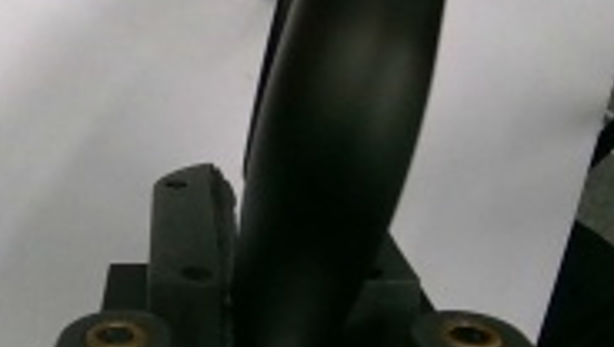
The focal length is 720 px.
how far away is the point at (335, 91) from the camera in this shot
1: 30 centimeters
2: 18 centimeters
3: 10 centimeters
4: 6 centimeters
4: 6 centimeters
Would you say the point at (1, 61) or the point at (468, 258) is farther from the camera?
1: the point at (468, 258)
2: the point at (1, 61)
1: the point at (468, 258)
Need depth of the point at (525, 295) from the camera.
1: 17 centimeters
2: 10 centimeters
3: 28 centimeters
3: 28 centimeters
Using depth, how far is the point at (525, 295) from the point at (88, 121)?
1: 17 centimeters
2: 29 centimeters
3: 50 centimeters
1: 17 centimeters
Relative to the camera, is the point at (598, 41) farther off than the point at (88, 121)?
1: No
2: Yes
2: Yes
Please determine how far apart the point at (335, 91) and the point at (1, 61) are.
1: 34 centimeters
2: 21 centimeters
2: 21 centimeters
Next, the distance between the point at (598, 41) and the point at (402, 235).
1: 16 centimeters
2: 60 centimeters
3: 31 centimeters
1: 16 centimeters
